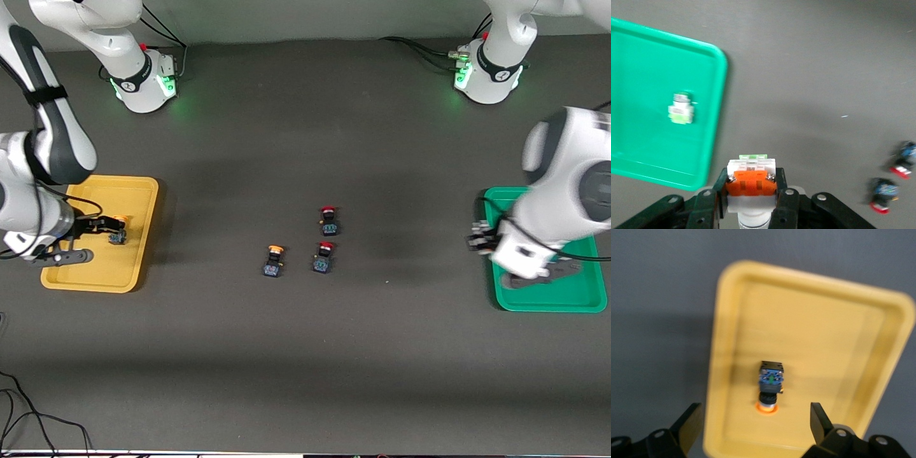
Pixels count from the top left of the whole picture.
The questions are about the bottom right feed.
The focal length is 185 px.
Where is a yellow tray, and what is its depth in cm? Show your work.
Location: (825, 329)
Endpoints: (710, 357), (891, 374)
Size in the image = sqrt((891 - 710)^2 + (374 - 357)^2) = 182 px
Real size: about 26.6 cm
Depth = focal length * real size / size in the image = 185 * 26.6 / 182 = 27.0 cm
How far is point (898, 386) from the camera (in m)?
0.309
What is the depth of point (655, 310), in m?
0.263
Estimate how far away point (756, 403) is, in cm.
30.1
